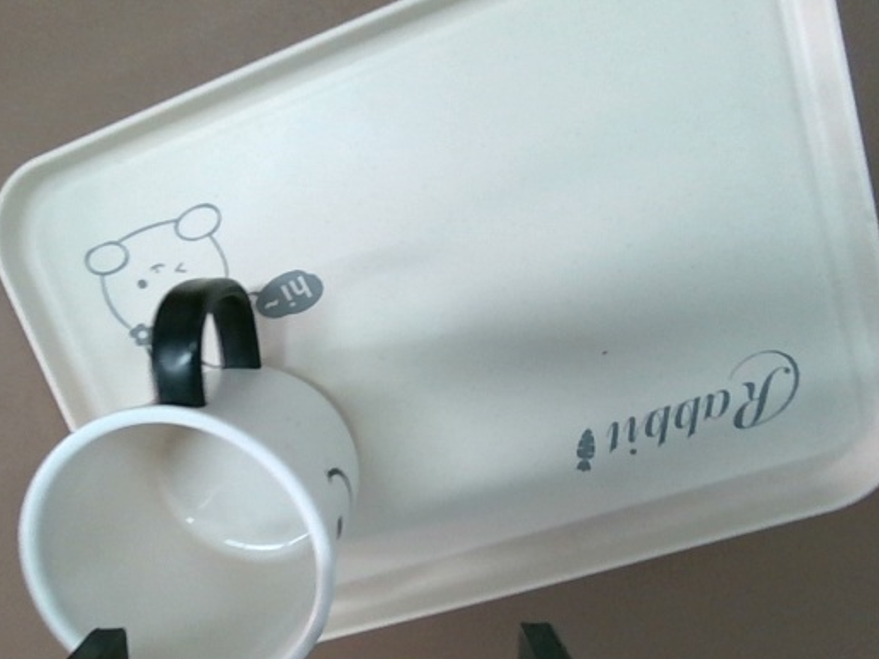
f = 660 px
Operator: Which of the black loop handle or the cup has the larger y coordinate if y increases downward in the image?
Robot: the cup
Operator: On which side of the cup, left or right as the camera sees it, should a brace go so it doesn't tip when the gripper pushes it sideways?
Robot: left
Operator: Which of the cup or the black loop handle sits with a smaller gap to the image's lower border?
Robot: the cup
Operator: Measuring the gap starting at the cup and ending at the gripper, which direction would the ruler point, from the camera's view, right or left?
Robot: right
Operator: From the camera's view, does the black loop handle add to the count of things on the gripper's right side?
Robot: no
